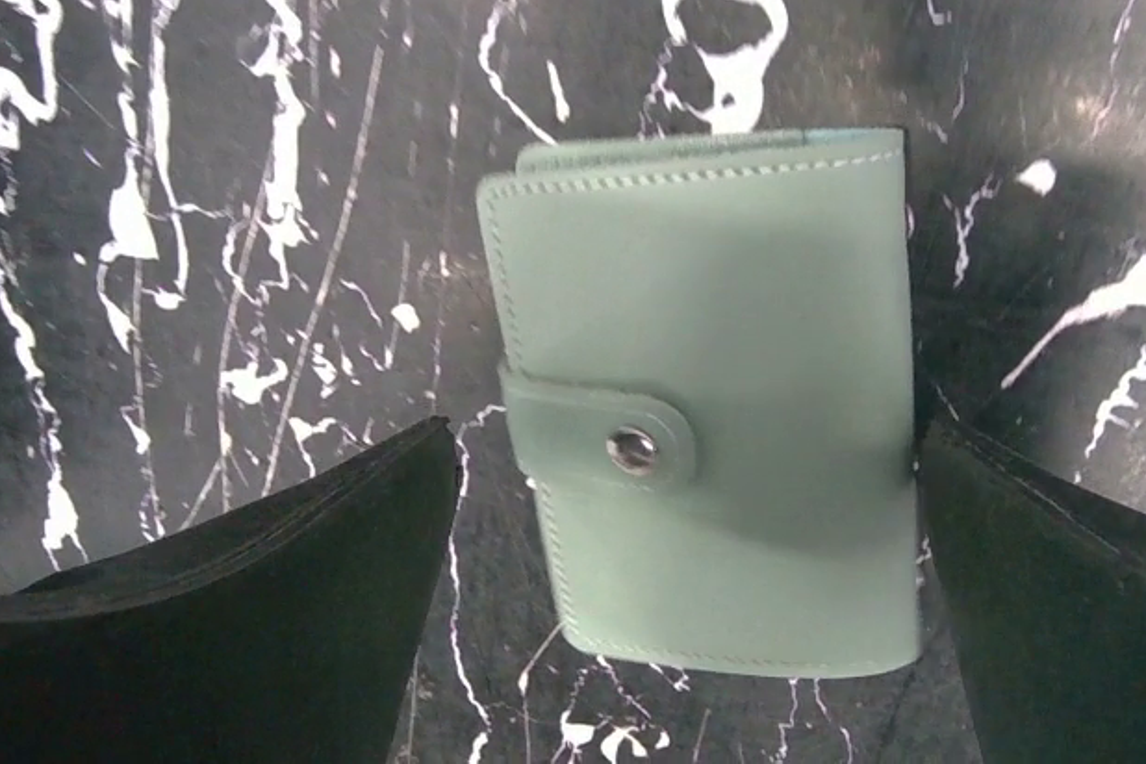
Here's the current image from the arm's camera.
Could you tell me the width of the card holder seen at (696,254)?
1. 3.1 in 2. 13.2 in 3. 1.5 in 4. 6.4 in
1

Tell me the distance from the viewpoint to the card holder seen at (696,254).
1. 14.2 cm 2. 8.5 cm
1

